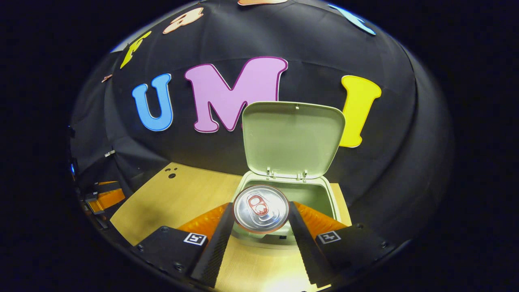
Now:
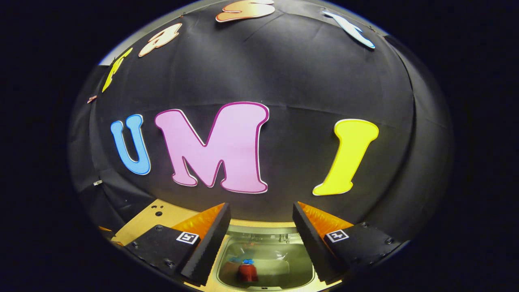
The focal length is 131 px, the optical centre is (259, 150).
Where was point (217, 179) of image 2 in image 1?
[239, 121]
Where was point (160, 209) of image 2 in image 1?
[174, 171]
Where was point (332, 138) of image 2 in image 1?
[340, 88]
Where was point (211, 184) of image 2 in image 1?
[232, 127]
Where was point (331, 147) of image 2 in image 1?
[340, 95]
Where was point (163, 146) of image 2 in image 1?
[189, 96]
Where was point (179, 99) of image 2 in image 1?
[209, 57]
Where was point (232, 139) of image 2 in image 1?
[256, 83]
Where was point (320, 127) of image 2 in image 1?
[329, 78]
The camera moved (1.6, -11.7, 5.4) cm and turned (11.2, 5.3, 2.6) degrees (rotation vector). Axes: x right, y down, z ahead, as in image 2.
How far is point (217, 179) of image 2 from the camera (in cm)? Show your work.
In image 1: (239, 121)
Lens distortion: too large to triangulate
Estimated depth ≈ 37.6 cm
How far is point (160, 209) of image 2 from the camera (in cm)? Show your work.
In image 1: (174, 171)
Lens distortion: too large to triangulate
Estimated depth ≈ 55.7 cm
